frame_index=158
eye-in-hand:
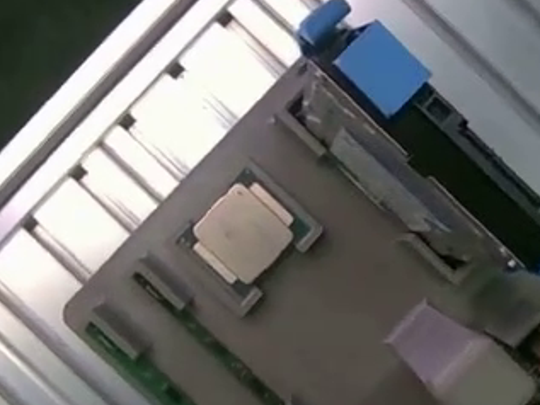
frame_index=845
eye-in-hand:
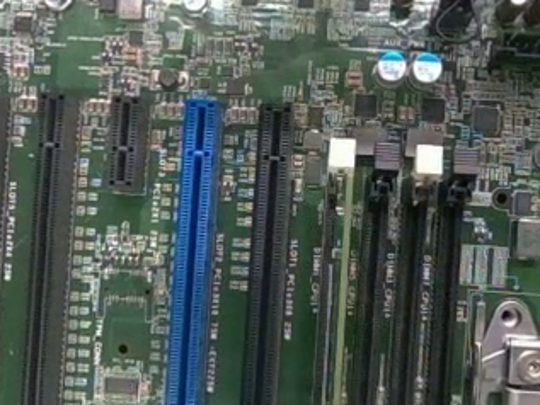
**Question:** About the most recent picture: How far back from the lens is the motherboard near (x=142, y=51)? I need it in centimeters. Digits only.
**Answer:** 19.4

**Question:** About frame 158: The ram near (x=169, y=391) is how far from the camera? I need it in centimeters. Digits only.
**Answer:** 35.6

